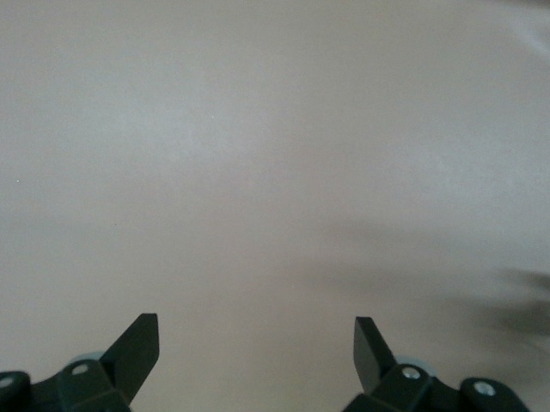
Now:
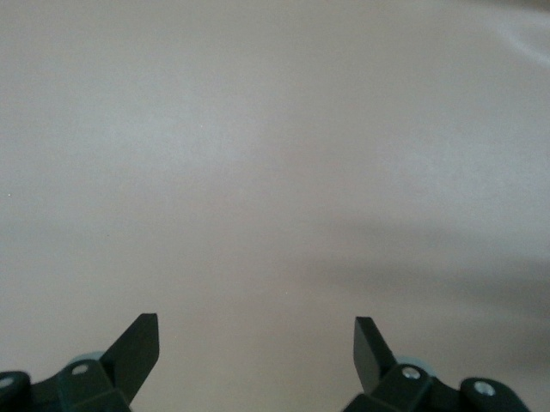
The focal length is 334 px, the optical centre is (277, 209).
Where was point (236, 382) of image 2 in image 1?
[240, 374]
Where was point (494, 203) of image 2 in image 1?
[503, 202]
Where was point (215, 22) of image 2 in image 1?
[228, 12]
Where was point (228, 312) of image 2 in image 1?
[233, 304]
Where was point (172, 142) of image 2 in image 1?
[182, 132]
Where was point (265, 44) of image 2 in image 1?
[278, 35]
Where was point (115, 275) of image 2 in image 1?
[122, 264]
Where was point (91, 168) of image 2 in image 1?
[100, 156]
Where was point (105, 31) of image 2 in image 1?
[117, 18]
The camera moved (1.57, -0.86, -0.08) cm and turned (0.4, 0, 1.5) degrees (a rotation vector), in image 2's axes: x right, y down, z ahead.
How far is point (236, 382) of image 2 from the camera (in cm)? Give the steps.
Match in image 1: (240, 374)
Lens distortion: small
Without the rotation = (240, 374) rotated by (-0.4, 0, -1.5) degrees = (244, 378)
Disparity in x = 244 - 236 = 8 px, too small to triangulate
Depth ≈ 65.2 cm
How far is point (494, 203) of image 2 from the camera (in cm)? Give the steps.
Match in image 1: (503, 202)
Lens distortion: small
Without the rotation = (503, 202) rotated by (-0.4, 0, -1.5) degrees = (503, 198)
Disparity in x = 503 - 494 = 9 px, too small to triangulate
Depth ≈ 61.7 cm
